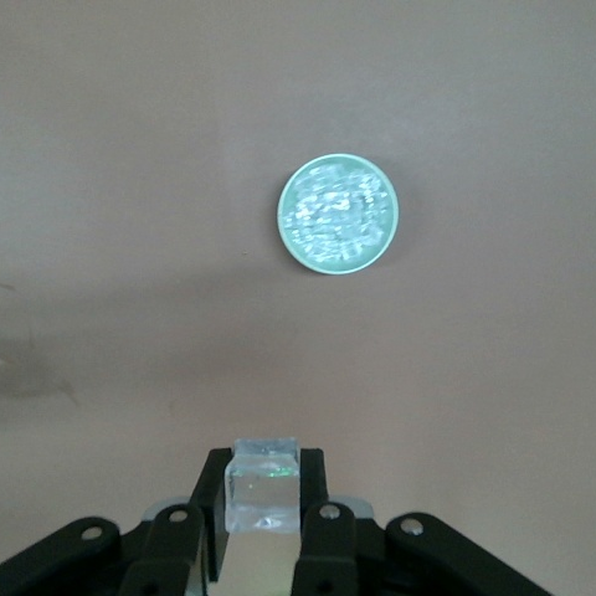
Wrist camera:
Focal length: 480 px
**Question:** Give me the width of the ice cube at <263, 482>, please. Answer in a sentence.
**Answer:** The ice cube at <263, 482> has a width of 0.022 meters.

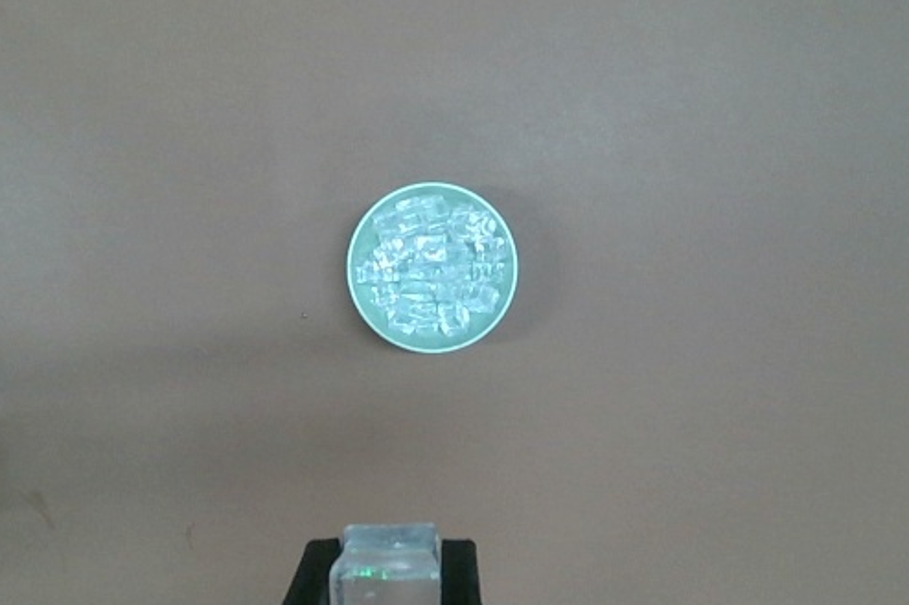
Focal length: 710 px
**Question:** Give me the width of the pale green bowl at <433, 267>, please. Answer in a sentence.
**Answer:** The pale green bowl at <433, 267> has a width of 0.136 meters.

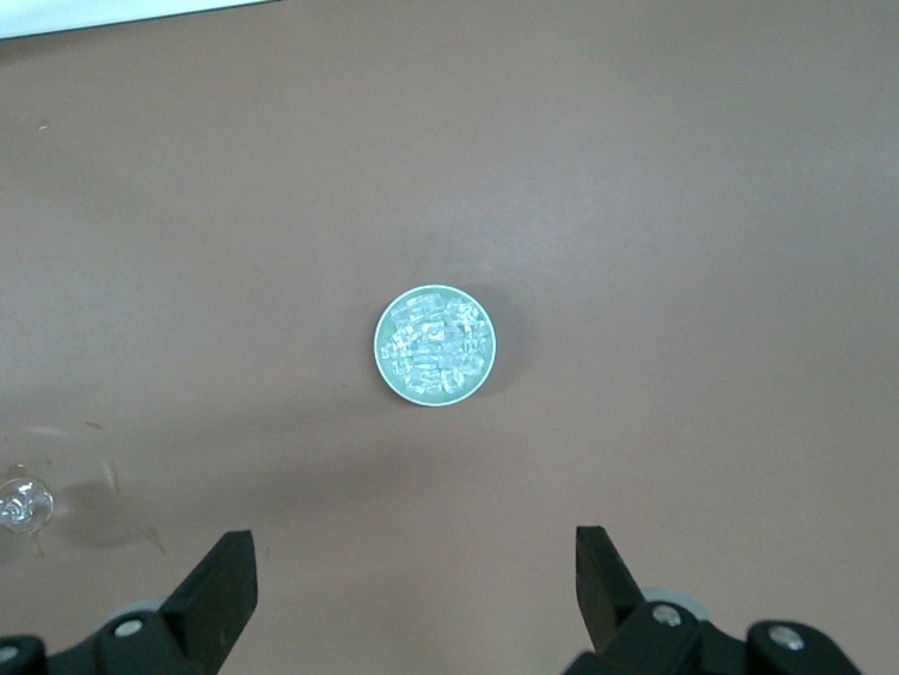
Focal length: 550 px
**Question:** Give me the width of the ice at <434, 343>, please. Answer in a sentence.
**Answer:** The ice at <434, 343> has a width of 0.114 meters.

